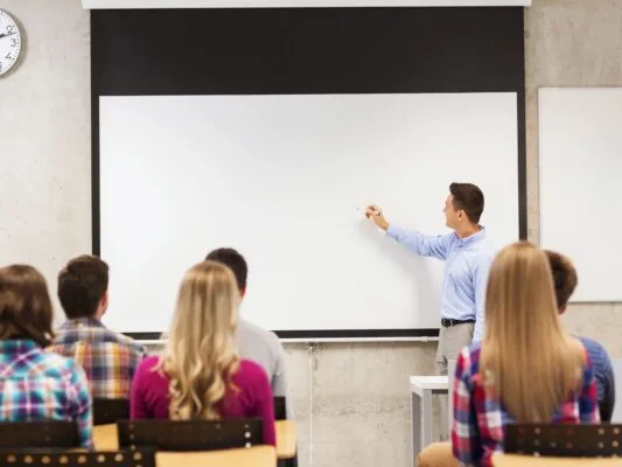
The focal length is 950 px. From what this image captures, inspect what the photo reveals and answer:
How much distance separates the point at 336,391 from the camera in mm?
6097

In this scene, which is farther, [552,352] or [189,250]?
[189,250]

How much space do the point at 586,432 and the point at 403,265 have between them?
143 inches

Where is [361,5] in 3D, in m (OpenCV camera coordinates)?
(0.33, -1.48, 6.13)

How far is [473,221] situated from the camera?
5.80 metres

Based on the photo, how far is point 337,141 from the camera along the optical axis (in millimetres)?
6090

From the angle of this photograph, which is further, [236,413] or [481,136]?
[481,136]

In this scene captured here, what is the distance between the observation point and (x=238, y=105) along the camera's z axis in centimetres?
608

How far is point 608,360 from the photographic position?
10.2ft

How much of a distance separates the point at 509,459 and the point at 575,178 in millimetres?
3992

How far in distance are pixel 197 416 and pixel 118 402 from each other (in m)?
0.81

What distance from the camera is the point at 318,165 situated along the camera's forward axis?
6086 millimetres

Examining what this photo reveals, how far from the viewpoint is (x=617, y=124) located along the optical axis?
6176mm

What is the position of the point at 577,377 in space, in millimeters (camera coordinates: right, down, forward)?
(765, 414, 2715)

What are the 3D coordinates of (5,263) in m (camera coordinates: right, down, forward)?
(-1.98, 0.19, 6.13)

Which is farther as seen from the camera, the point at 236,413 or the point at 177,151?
the point at 177,151

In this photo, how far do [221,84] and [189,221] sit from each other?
2.97ft

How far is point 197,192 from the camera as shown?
19.9ft

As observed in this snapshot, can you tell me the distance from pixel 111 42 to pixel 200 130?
0.81m

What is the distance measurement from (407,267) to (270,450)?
3.57m

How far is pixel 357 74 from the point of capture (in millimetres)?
6121
